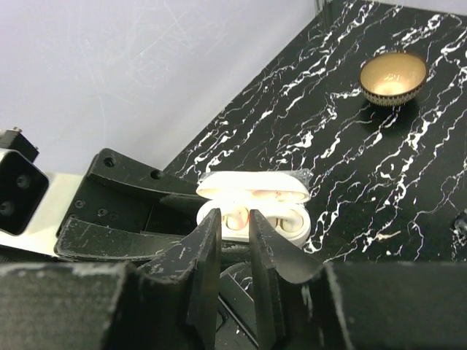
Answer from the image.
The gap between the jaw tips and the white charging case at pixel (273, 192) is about 1 in.
